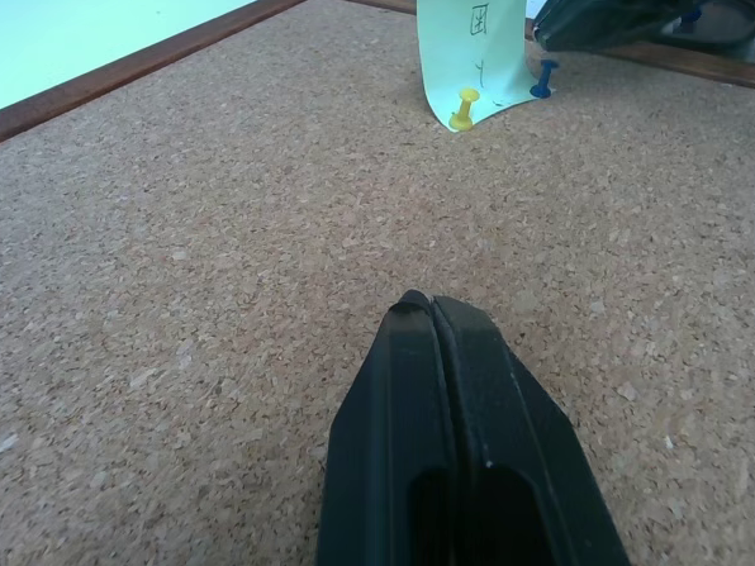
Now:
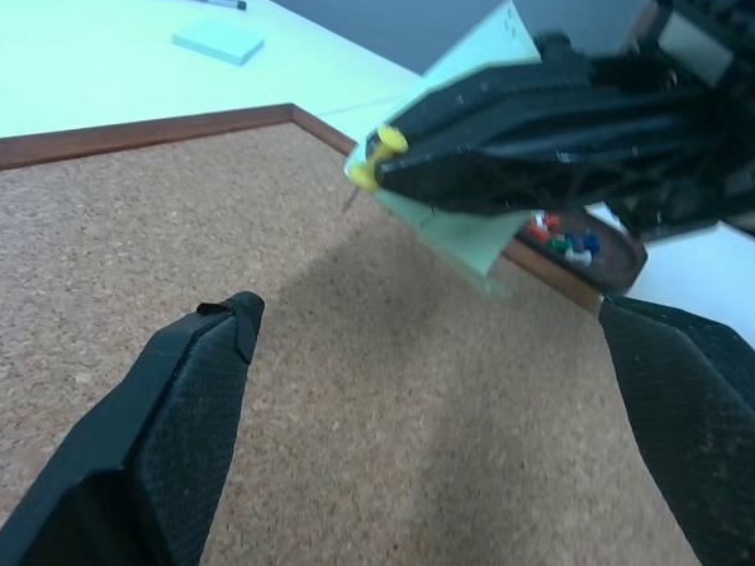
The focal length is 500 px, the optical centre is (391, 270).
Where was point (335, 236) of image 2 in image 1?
[390, 81]
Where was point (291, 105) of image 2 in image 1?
out of view
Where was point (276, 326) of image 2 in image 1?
[349, 172]
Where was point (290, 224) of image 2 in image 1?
[340, 83]
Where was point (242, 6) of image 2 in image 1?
out of view
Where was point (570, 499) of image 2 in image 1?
[716, 261]
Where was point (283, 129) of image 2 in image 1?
[310, 4]
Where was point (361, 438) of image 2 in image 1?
[461, 249]
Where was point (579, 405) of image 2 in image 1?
[708, 171]
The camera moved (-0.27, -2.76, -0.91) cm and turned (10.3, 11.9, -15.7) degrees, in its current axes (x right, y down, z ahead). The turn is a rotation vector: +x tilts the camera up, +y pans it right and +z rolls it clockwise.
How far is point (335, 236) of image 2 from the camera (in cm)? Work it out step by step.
In image 1: (390, 81)
Lens distortion: small
Without the rotation = (390, 81) rotated by (-10.3, -11.9, 15.7) degrees = (326, 168)
Disparity in y = 168 - 236 = -68 px
Pixels from centre = 168 - 270 = -102 px
Depth = (focal length * move down - pixels from centre * move ahead) / disparity = (500 * (-2.76) - (-102) * (-0.91)) / (-68) = (-1380 - 92.82) / (-68) = -1472.82 / (-68) = 21.7 cm
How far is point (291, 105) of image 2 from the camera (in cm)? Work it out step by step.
In image 1: out of view, so can't triangulate
Depth ≈ 30.6 cm
